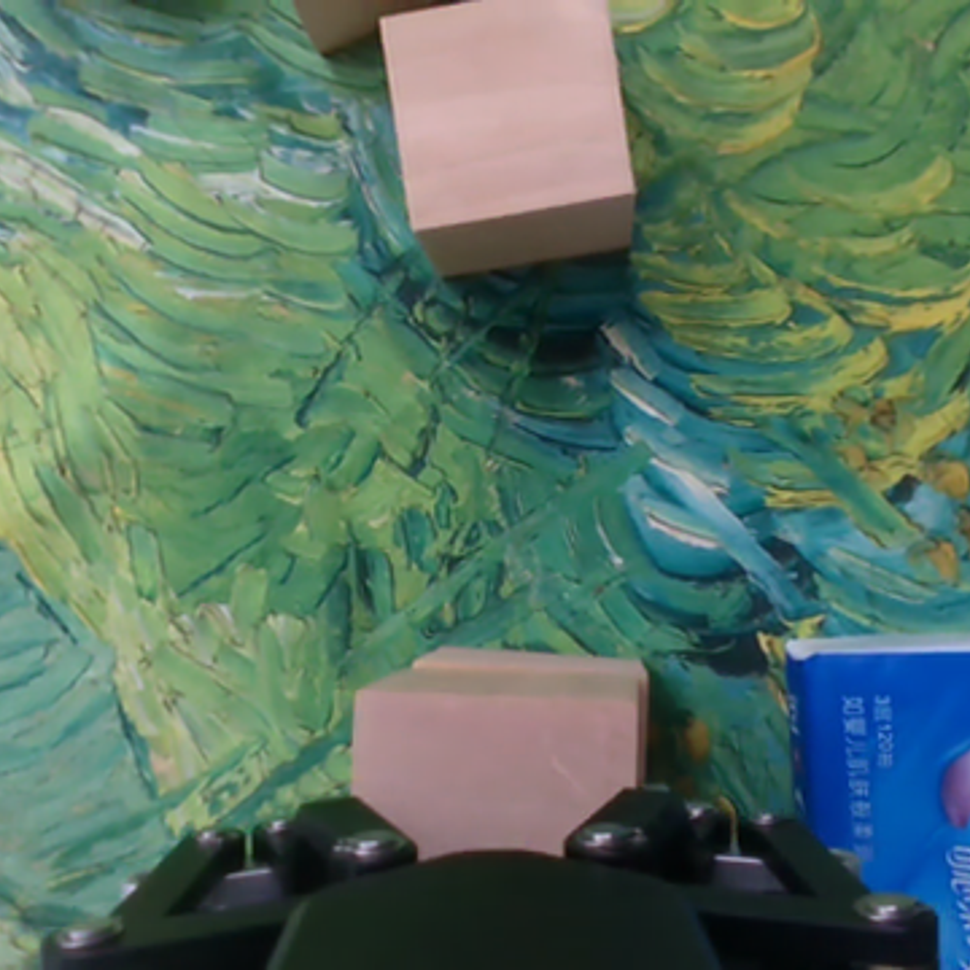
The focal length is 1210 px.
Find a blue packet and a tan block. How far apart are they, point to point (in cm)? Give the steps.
Blue packet: pixel (895, 696), depth ~ 31.4 cm
Tan block: pixel (507, 95), depth ~ 32.2 cm
Offset in the image plane ~ 18.6 cm
Depth offset = 32.2 - 31.4 = 0.8 cm
Total distance = sqrt(offset in the image plane**2 + depth offset**2) = sqrt(18.6**2 + 0.8**2) = 18.6 cm
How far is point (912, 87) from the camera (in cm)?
37.2
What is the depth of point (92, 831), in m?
0.368
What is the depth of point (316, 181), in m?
0.382
